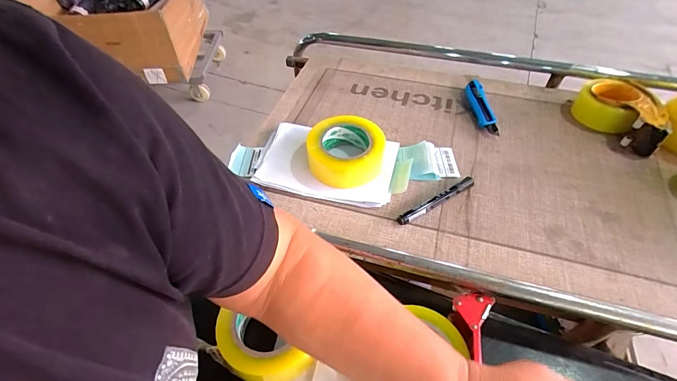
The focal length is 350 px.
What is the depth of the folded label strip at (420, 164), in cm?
57.3
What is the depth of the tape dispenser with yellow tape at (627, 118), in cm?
63.8
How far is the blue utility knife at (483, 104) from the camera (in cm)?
67.3
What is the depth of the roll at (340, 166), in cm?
57.3
